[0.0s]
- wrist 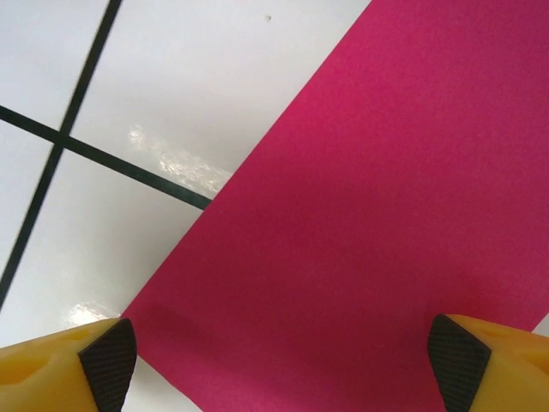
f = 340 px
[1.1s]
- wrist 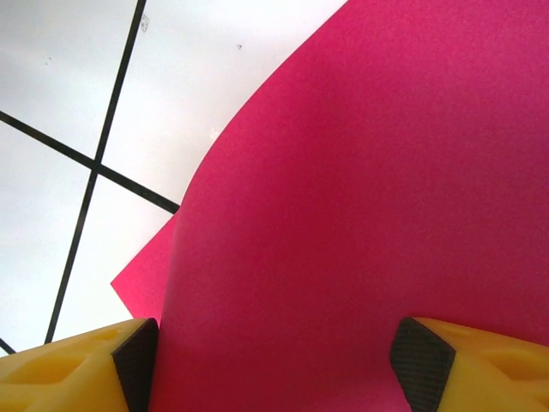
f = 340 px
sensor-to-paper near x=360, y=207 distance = 9.2 cm
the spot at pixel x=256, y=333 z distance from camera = 9.7 cm
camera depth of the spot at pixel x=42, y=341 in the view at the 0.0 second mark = 7.7 cm
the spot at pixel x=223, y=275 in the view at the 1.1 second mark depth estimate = 10.0 cm
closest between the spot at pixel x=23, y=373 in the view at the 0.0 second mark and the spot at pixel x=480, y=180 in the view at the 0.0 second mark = the spot at pixel x=23, y=373 in the view at the 0.0 second mark
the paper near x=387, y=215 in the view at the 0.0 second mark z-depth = 9.9 cm
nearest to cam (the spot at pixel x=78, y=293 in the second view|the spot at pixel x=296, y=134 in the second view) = the spot at pixel x=296, y=134 in the second view
